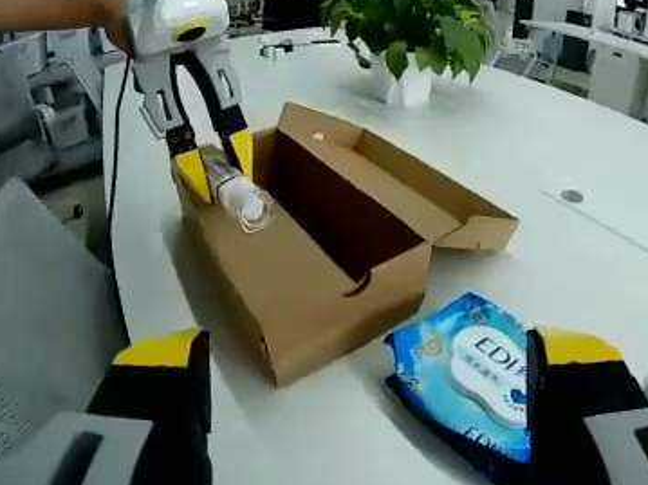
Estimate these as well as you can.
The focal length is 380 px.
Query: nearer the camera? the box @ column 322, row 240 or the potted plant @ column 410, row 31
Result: The box
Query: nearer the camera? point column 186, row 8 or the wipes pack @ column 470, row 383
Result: Point column 186, row 8
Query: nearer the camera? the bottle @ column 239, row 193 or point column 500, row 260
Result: The bottle @ column 239, row 193
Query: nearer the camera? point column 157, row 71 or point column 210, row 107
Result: Point column 157, row 71
